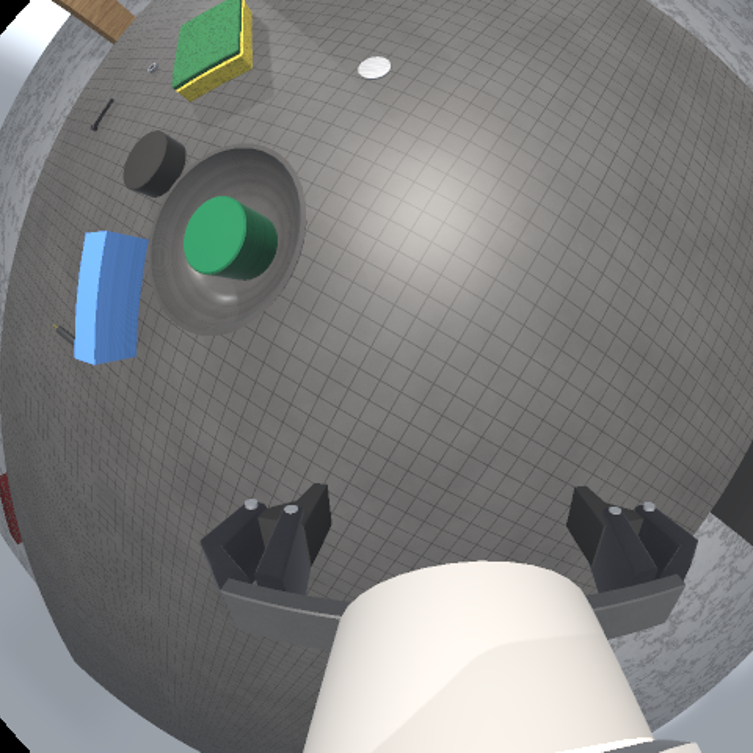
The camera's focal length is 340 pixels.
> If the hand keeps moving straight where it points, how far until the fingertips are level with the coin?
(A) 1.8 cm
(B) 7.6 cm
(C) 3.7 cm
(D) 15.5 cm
B
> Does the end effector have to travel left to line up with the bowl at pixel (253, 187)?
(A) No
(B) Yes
B
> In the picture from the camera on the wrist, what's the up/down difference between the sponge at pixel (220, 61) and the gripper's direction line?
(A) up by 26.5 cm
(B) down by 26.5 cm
A
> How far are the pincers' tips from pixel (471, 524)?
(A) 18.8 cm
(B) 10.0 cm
B
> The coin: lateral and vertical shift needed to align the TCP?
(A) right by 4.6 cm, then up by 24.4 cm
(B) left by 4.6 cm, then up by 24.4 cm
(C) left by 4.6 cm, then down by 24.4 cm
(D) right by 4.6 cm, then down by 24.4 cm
B
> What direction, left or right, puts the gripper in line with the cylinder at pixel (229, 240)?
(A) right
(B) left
B
